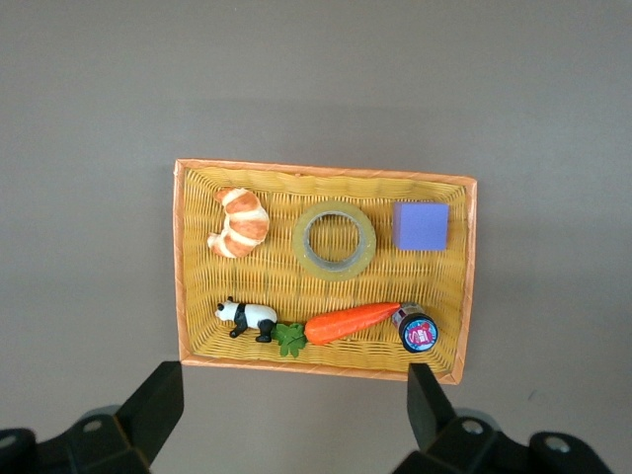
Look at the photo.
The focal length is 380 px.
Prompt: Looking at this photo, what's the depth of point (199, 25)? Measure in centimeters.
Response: 53.3 centimeters.

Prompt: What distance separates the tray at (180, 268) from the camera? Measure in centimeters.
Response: 51.6 centimeters.

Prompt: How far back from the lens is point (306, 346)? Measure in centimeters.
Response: 56.6 centimeters.

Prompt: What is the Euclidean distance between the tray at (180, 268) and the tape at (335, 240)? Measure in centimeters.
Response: 22.0 centimeters.

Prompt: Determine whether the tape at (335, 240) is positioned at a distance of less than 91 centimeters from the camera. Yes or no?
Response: Yes.

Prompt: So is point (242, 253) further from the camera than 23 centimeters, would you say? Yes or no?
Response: Yes.

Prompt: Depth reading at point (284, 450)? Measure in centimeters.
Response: 61.7 centimeters.

